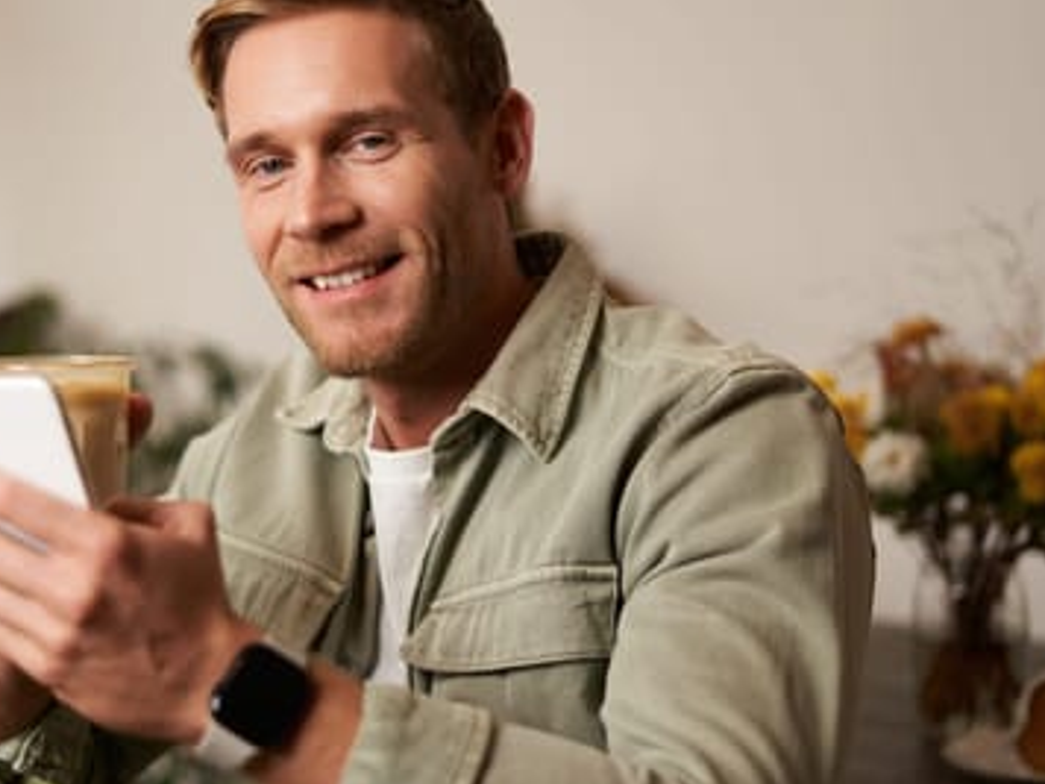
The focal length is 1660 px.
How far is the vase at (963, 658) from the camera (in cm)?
172.2
